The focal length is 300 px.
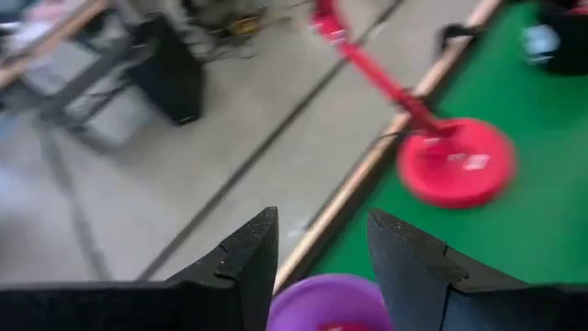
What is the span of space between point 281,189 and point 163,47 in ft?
4.424

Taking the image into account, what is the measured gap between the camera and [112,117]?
2827 mm

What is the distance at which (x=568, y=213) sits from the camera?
1.180ft

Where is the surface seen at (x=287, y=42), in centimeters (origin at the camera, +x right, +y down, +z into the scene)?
(-7.7, -101.6, 240.5)

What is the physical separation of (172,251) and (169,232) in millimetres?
142

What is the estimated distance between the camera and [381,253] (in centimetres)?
9.1

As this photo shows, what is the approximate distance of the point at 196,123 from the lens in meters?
2.272

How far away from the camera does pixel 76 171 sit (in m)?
2.550

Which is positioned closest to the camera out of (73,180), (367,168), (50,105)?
(367,168)

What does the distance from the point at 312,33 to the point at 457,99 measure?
2.064 meters

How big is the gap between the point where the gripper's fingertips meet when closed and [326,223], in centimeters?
35.7

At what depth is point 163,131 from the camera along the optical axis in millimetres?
2384

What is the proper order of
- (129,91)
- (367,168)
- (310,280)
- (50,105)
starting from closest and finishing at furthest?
(310,280) → (367,168) → (50,105) → (129,91)

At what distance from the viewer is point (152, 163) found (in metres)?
2.203

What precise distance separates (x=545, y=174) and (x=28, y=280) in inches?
109.65

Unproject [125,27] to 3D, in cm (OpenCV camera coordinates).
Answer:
(-130.6, -107.6, 224.7)

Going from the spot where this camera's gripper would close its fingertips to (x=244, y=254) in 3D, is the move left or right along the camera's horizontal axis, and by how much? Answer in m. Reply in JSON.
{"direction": "left", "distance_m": 0.022}

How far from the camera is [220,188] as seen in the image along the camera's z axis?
178.5cm

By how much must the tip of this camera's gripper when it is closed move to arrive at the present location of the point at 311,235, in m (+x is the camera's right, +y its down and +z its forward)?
(0.013, 0.085, 0.350)

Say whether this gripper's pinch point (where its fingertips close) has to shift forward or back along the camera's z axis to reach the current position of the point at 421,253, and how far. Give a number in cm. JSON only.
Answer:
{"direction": "back", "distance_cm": 3.9}

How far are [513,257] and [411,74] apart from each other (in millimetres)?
1527

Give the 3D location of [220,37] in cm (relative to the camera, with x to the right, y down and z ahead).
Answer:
(-75.8, -129.5, 293.0)

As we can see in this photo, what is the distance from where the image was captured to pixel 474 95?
50.0 cm

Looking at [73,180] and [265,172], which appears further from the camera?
[73,180]

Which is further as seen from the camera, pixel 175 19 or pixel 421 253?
pixel 175 19

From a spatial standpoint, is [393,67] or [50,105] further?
[50,105]

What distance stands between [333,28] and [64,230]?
8.464 feet
